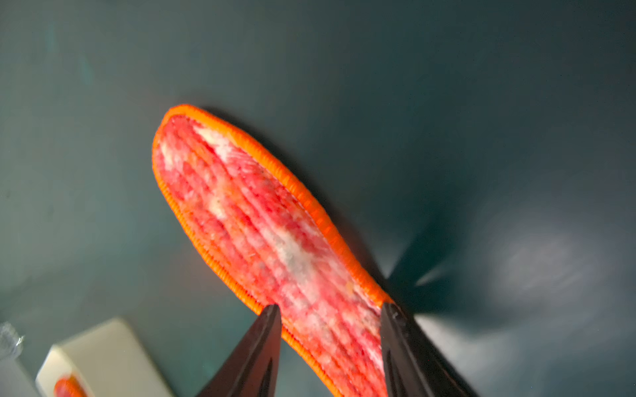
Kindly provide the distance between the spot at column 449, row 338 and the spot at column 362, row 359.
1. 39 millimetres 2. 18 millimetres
1. 39 millimetres
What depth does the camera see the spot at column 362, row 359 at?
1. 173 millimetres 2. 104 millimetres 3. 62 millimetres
2. 104 millimetres
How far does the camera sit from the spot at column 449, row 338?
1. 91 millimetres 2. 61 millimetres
1. 91 millimetres
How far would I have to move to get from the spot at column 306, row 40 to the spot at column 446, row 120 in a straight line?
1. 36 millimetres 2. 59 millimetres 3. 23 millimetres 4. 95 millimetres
2. 59 millimetres
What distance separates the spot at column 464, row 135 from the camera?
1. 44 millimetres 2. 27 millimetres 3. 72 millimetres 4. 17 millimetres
3. 72 millimetres
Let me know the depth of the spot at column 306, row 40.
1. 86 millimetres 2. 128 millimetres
1. 86 millimetres
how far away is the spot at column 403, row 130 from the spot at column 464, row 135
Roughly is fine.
19 millimetres
